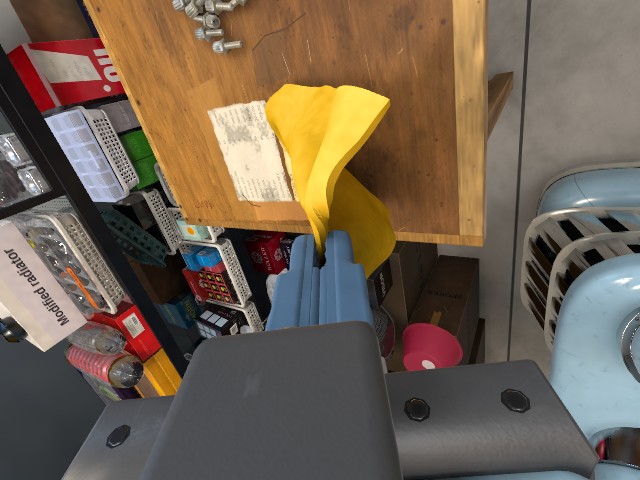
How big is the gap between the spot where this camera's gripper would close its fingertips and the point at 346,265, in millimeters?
36

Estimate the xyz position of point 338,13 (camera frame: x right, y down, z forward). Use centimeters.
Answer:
(1.5, -18.8, 27.4)

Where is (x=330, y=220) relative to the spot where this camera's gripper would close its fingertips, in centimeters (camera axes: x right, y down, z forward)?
(0.4, -2.0, 4.5)

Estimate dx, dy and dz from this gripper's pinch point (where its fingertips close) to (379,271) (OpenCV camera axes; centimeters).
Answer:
(14.2, 6.8, 64.5)

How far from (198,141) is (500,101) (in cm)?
54.5

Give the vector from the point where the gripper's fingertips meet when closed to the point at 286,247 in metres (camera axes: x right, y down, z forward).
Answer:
(-0.104, 0.014, 0.840)

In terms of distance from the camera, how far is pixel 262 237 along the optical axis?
1.01 metres

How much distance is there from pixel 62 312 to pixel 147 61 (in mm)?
369

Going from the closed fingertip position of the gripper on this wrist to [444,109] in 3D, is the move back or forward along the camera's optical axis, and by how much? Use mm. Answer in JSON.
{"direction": "forward", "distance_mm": 113}

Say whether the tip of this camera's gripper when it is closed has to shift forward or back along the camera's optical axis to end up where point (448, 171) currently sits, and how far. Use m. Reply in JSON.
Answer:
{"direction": "forward", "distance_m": 0.137}

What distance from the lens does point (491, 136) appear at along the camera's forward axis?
905 mm

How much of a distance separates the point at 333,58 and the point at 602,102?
801 millimetres

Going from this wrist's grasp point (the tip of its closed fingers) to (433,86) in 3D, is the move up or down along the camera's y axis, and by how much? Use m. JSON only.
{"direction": "up", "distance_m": 0.132}

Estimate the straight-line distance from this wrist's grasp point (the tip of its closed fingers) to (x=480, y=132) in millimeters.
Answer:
192

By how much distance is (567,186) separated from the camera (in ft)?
2.50

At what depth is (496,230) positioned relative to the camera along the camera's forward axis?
103.1cm

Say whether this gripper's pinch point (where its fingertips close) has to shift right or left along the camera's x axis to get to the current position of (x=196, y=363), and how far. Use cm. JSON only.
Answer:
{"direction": "left", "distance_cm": 2.2}

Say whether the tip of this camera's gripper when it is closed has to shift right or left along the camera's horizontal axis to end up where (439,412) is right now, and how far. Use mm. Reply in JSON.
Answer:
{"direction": "right", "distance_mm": 20}

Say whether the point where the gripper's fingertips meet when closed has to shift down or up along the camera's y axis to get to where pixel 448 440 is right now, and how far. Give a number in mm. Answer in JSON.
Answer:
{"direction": "down", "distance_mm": 26}

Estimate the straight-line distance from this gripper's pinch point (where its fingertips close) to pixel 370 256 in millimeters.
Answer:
65
